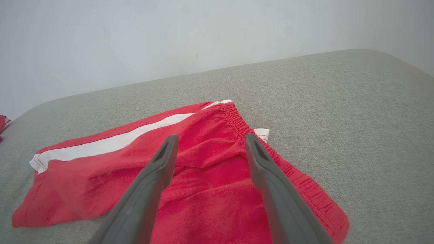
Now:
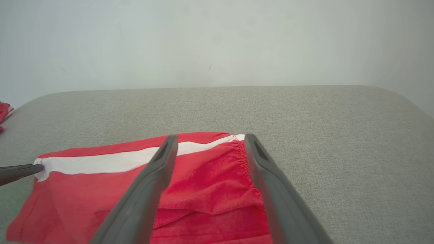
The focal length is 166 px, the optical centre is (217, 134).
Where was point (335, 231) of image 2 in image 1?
[325, 172]
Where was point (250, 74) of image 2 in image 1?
[237, 57]
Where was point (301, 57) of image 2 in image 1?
[284, 32]
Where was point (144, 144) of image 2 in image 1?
[136, 125]
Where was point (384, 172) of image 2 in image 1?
[370, 116]
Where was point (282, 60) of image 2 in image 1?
[266, 38]
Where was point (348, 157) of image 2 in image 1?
[334, 108]
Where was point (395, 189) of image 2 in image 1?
[383, 130]
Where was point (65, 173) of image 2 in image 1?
[63, 160]
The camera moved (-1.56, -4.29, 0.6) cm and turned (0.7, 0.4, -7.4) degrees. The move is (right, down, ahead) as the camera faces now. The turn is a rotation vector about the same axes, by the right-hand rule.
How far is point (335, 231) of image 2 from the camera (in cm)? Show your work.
In image 1: (325, 172)
Lens distortion: small
Corrected for the turn = (325, 172) rotated by (-0.7, -0.4, 7.4) degrees = (318, 187)
Shift in y = 187 - 231 = -44 px
Pixels from centre = 187 - 134 = 53 px
Depth = (focal length · move down - pixels from centre · move ahead) / shift = (166 · (-4.29) - 53 · 0.6) / (-44) = (-712.14 - 31.8) / (-44) = -743.94 / (-44) = 16.9 cm
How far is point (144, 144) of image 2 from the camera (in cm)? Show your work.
In image 1: (136, 125)
Lens distortion: small
Corrected for the turn = (136, 125) rotated by (-0.7, -0.4, 7.4) degrees = (136, 117)
Shift in y = 117 - 144 = -27 px
Pixels from centre = 117 - 134 = -17 px
Depth = (focal length · move down - pixels from centre · move ahead) / shift = (166 · (-4.29) - (-17) · 0.6) / (-27) = (-712.14 - (-10.2)) / (-27) = -701.94 / (-27) = 26.0 cm
